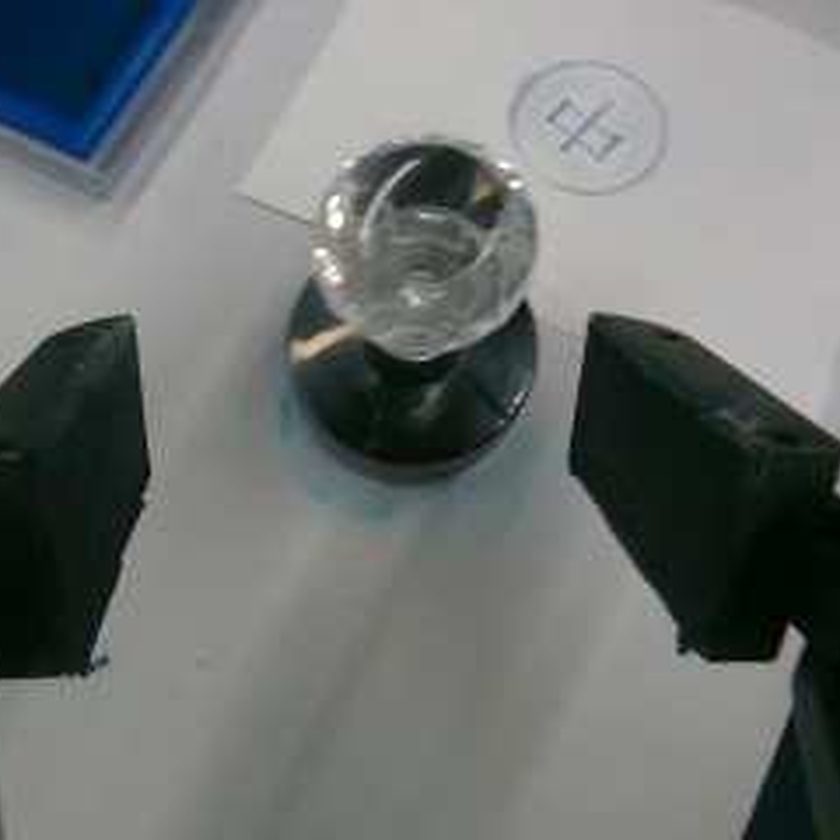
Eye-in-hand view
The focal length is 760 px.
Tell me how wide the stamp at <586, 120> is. 3.9 cm.
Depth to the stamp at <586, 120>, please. 19.6 cm.
